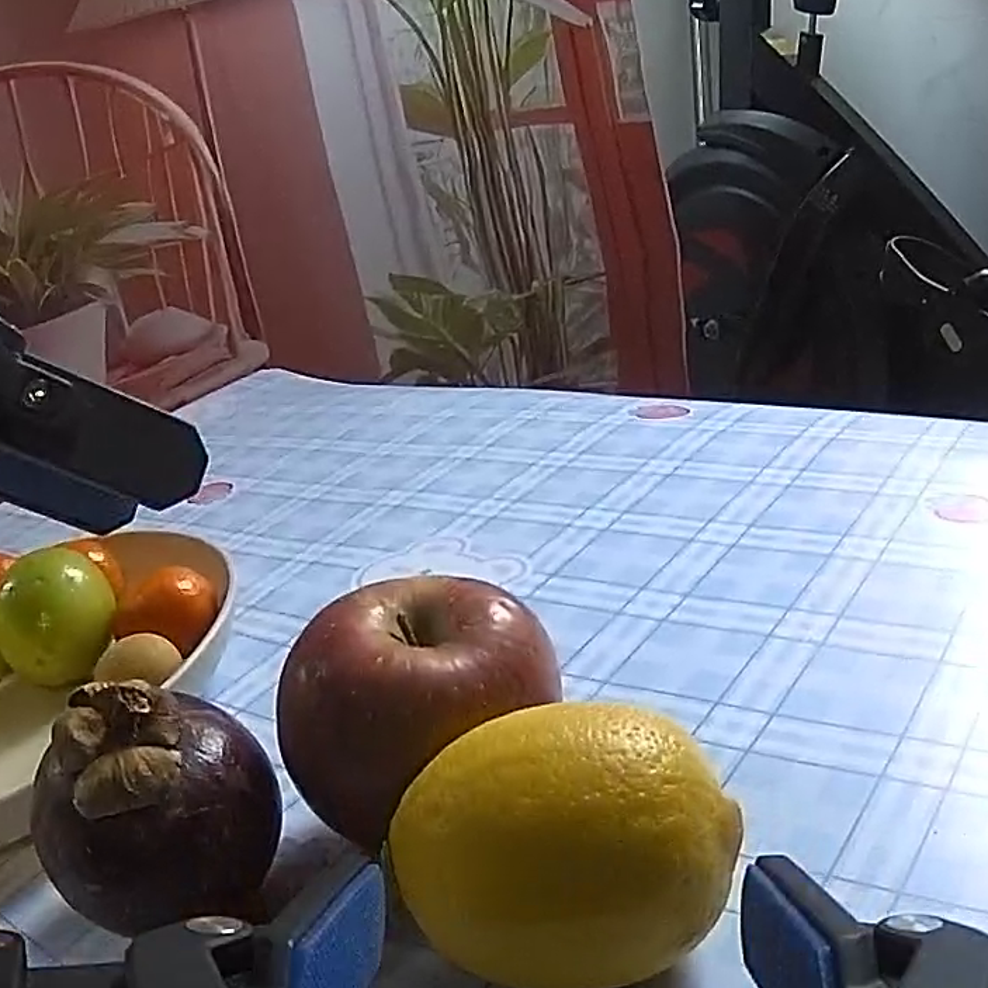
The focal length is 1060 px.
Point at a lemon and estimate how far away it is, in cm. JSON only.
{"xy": [565, 845], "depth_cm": 14.5}
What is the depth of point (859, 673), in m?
0.268
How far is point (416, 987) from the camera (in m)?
0.203
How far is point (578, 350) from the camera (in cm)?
114.4
